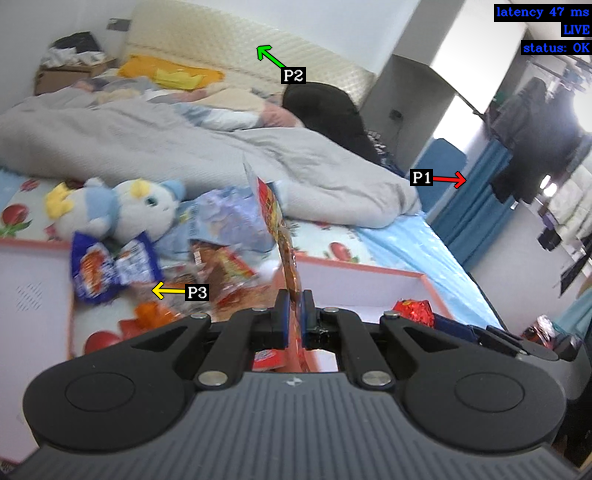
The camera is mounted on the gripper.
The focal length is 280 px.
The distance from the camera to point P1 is 87.6 inches.
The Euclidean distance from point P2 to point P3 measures 69.0 inches.
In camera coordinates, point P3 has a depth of 13.9 inches.
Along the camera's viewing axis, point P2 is 60.2 inches out.
